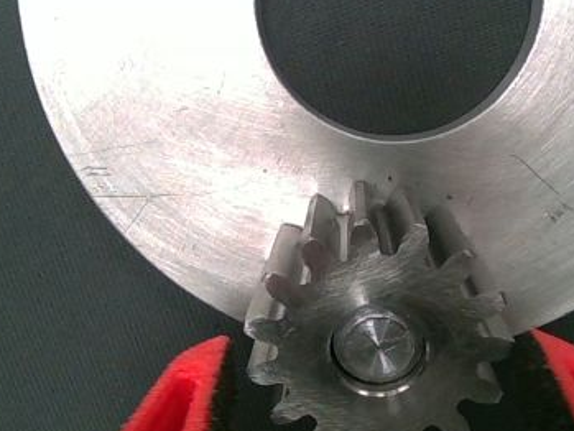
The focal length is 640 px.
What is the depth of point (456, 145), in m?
0.12
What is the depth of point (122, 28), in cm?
11.7
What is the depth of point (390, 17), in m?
0.12
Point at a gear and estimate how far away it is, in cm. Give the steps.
Position in the image: (377, 333)
Edge pixels: (260, 283), (492, 373)
Span in the image = √((492 - 260)² + (373 - 283)²) = 249 px
Actual span ≈ 3.8 cm
Depth = focal length · actual span / span in the image = 640 · 3.8 / 249 = 9.8 cm
